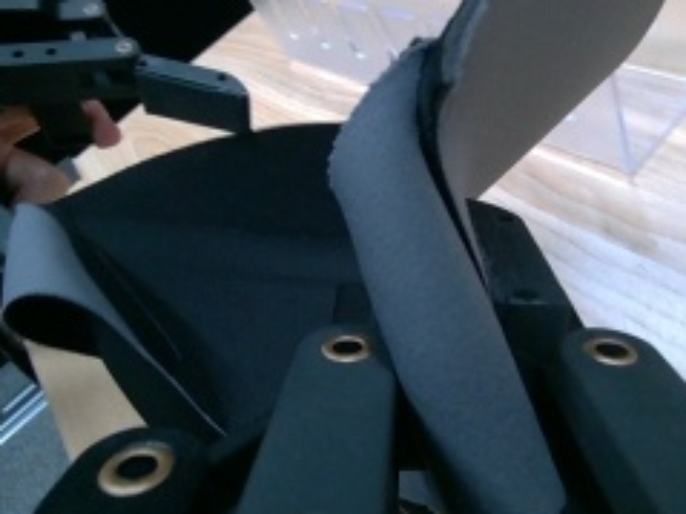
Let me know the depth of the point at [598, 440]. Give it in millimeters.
Roughly 63 mm.
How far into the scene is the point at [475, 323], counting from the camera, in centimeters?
I'd estimate 7.1 cm.
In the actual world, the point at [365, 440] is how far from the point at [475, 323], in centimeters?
About 1.9 cm.
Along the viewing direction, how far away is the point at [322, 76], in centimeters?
Maybe 44.1 cm.
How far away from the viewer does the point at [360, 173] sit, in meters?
Somewhere near 0.079 m.
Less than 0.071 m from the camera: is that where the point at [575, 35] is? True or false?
false
